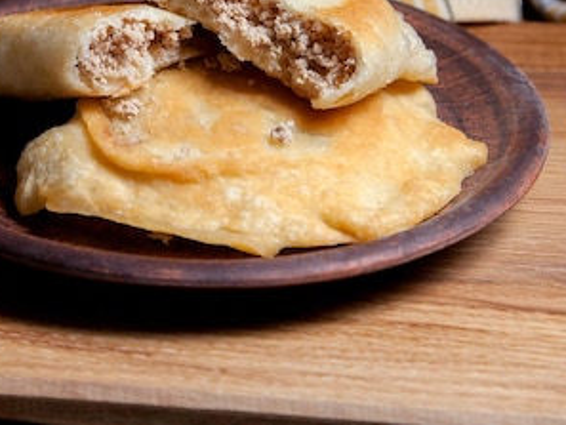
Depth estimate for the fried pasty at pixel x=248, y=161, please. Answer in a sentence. The estimated depth of the fried pasty at pixel x=248, y=161 from the camera is 618 mm.
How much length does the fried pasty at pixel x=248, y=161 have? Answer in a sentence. The maximum extent of the fried pasty at pixel x=248, y=161 is roughly 139 mm.
